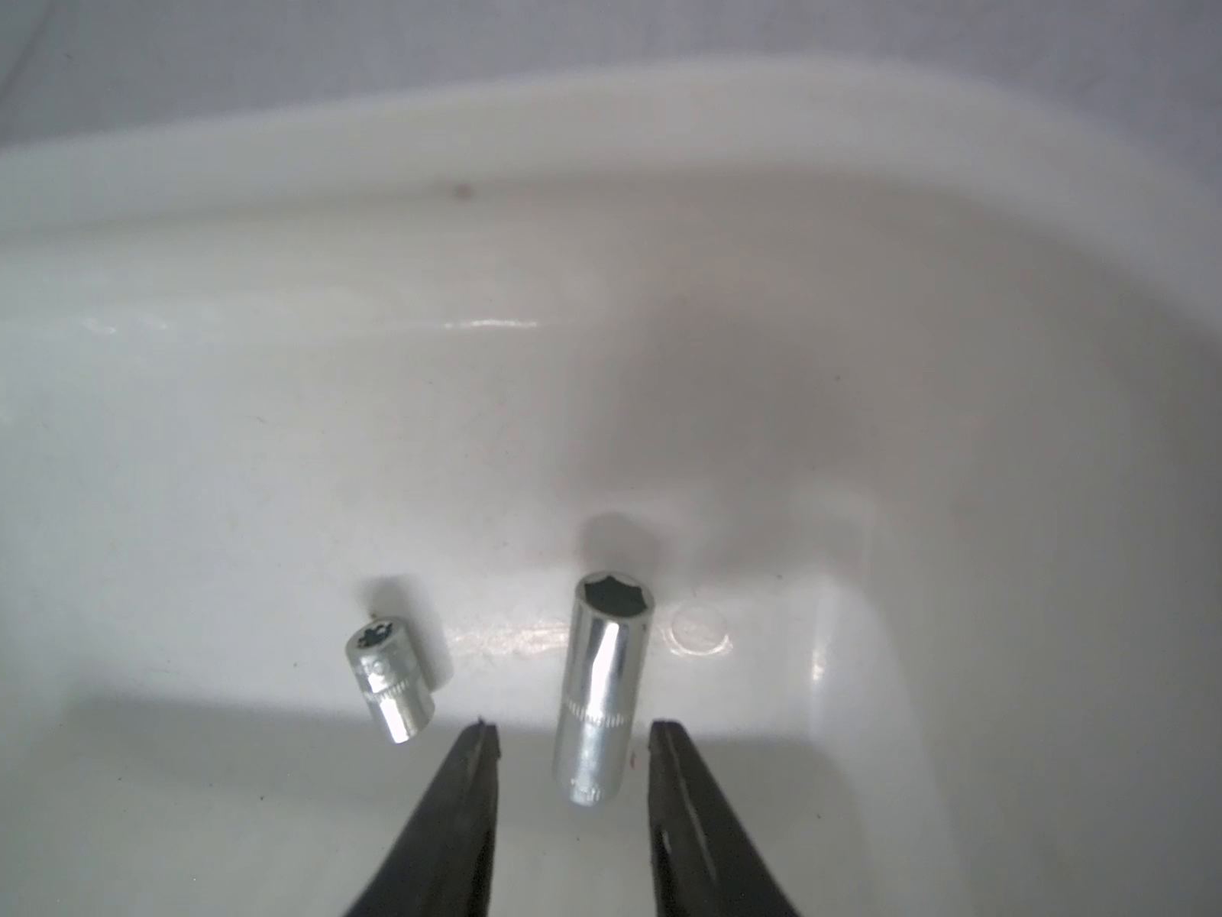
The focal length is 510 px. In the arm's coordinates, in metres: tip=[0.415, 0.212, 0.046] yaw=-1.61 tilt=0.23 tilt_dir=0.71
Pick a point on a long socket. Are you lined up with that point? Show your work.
Long socket: pixel (599, 692)
Going straight down, the gripper lands at: (588, 700)
Gap right in the image ~ 0.002 m
Gap up in the image ~ 0.002 m
Image right, in the arm's axes = (cos(yaw), sin(yaw)) = (cos(-1.61), sin(-1.61)) = (-0.039, -0.999)
Image up, in the arm's axes = (-sin(yaw), cos(yaw)) = (0.999, -0.039)
Move = gap right * image right + gap up * image up = 0.002 * (-0.039, -0.999) + 0.002 * (0.999, -0.039) = (0.002, -0.002) m
Goal = tip + move = (0.415, 0.212) + (0.002, -0.002) = (0.417, 0.210) m
Distance to move = sqrt(0.002**2 + (-0.002)**2) = 0.003 m
Lined up (within 0.02 m)? 0.003 < 0.02, so yes
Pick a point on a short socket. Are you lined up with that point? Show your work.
Short socket: pixel (389, 682)
Going straight down, the gripper lands at: (588, 700)
Gap right in the image ~ -0.051 m
Gap up in the image ~ -0.010 m (as if seen from straight overhead; perspective puts the point's pixel above the landing spot)
Image right, in the arm's axes = (cos(yaw), sin(yaw)) = (cos(-1.61), sin(-1.61)) = (-0.039, -0.999)
Image up, in the arm's axes = (-sin(yaw), cos(yaw)) = (0.999, -0.039)
Move = gap right * image right + gap up * image up = -0.051 * (-0.039, -0.999) + (-0.010) * (0.999, -0.039) = (-0.008, 0.051) m
Goal = tip + move = (0.415, 0.212) + (-0.008, 0.051) = (0.407, 0.263) m
Distance to move = sqrt((-0.008)**2 + 0.051**2) = 0.052 m
Lined up (within 0.02 m)? 0.052 >= 0.02, so no
